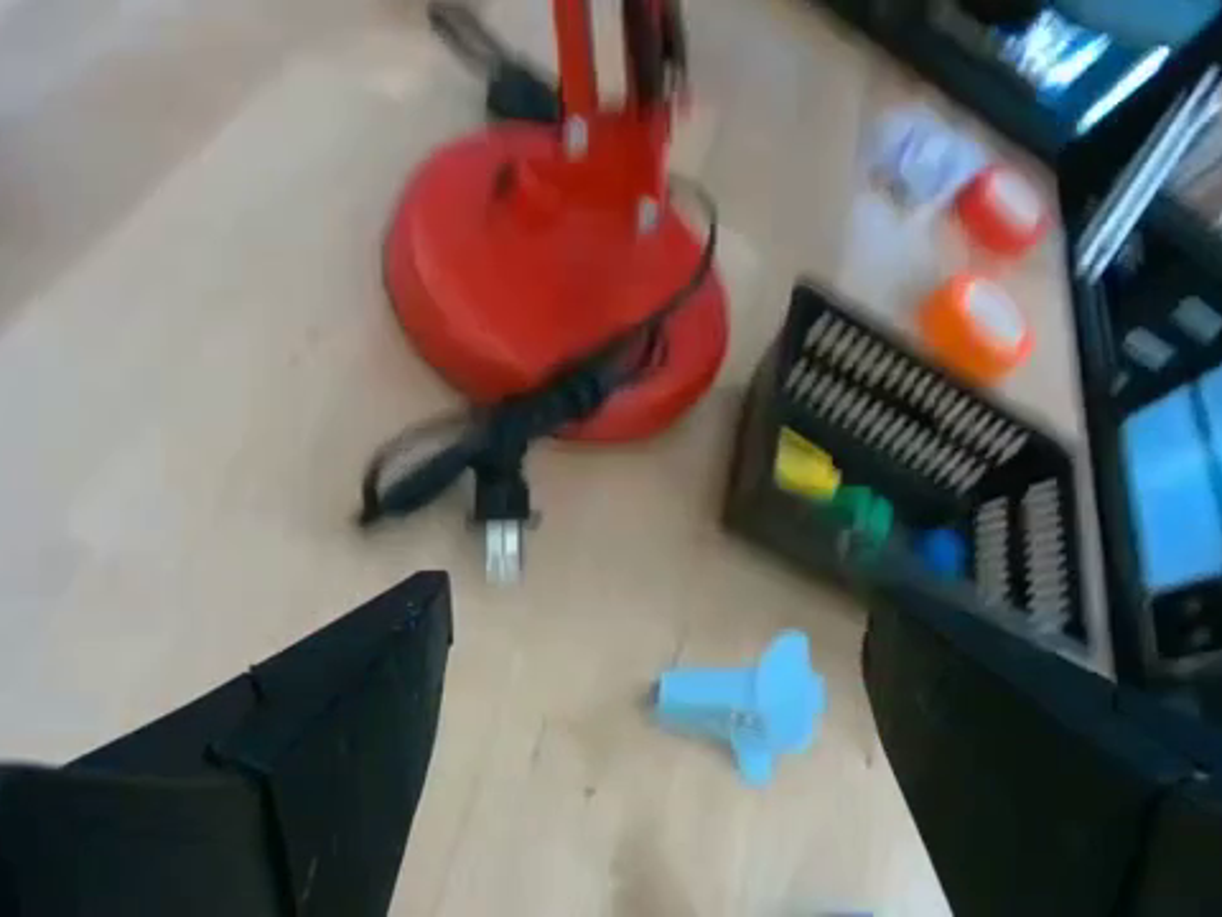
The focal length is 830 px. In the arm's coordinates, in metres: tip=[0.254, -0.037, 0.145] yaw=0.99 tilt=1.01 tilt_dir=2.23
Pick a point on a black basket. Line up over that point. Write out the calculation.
Black basket: at (927, 444)
Spot straight below the gripper: (356, 815)
Offset right in the image: about 0.236 m
Offset up in the image: about 0.178 m
Image right, in the arm's axes = (cos(yaw), sin(yaw)) = (cos(0.99), sin(0.99)) = (0.549, 0.836)
Image up, in the arm's axes = (-sin(yaw), cos(yaw)) = (-0.836, 0.549)
Move = offset right * image right + offset up * image up = 0.236 * (0.549, 0.836) + 0.178 * (-0.836, 0.549) = (-0.019, 0.295) m
Goal = tip + move = (0.254, -0.037) + (-0.019, 0.295) = (0.235, 0.258) m
Distance to move = sqrt((-0.019)^2 + 0.295^2) = 0.296 m
Already lined up (within 0.02 m)? 0.296 >= 0.02, so no
